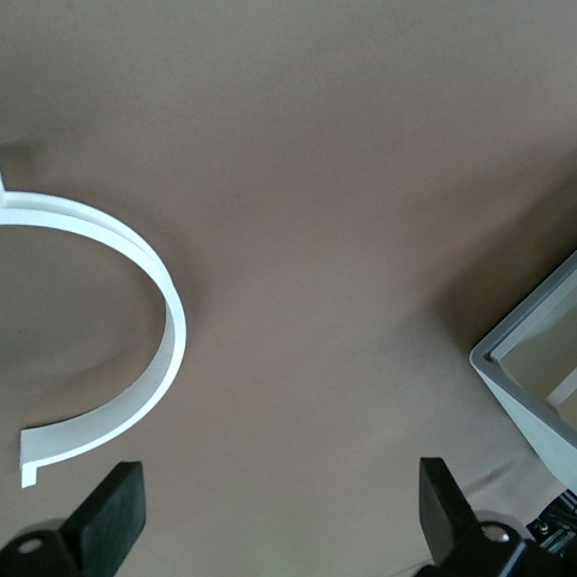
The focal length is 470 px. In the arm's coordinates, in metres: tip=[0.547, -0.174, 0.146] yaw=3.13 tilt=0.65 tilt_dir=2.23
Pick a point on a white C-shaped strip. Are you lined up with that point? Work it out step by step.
White C-shaped strip: pixel (52, 444)
Where the gripper would land if lowered vertically: (186, 275)
Error right in the image ≈ -0.099 m
Error up in the image ≈ -0.084 m
Image right, in the arm's axes = (cos(yaw), sin(yaw)) = (cos(3.13), sin(3.13)) = (-1.000, 0.012)
Image up, in the arm's axes = (-sin(yaw), cos(yaw)) = (-0.012, -1.000)
Move = error right × image right + error up × image up = -0.099 × (-1.000, 0.012) + (-0.084) × (-0.012, -1.000) = (0.100, 0.083) m
New position = tip + move = (0.547, -0.174) + (0.100, 0.083) = (0.647, -0.091) m
Distance to move = √(0.100² + 0.083²) = 0.130 m
Lined up (within 0.02 m)? 0.130 ≥ 0.02, so no
